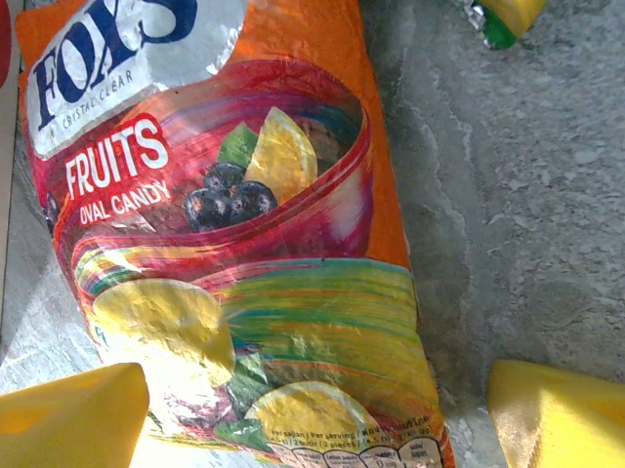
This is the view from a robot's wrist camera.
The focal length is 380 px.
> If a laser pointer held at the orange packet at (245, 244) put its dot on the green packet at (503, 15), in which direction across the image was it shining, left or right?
right
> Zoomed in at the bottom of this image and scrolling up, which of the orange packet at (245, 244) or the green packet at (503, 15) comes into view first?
the orange packet
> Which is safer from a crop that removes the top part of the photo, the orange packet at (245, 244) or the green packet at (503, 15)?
the orange packet
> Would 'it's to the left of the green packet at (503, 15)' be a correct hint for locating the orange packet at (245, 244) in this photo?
yes
